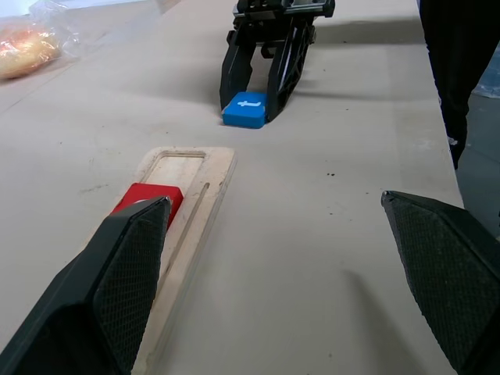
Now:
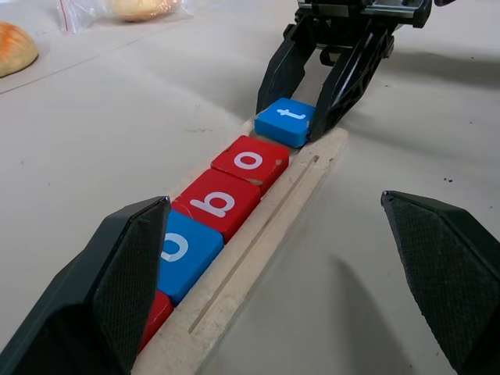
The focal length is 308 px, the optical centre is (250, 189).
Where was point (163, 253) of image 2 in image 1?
hidden
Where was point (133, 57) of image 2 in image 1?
[20, 119]
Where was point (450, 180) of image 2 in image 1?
[334, 174]
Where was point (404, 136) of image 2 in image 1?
[291, 139]
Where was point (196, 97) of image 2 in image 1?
[90, 150]
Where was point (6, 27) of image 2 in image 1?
out of view
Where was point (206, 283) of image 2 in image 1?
hidden
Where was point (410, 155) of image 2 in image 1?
[298, 157]
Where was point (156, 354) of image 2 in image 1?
out of view
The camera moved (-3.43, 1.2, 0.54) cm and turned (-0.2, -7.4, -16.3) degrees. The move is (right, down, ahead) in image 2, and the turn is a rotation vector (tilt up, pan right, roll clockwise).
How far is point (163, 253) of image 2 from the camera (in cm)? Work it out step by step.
Match in image 1: hidden, so can't triangulate
Depth by eye ≈ 11.2 cm
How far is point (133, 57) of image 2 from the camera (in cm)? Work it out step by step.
Match in image 1: (20, 119)
Lens distortion: too large to triangulate
Depth by eye ≈ 29.4 cm
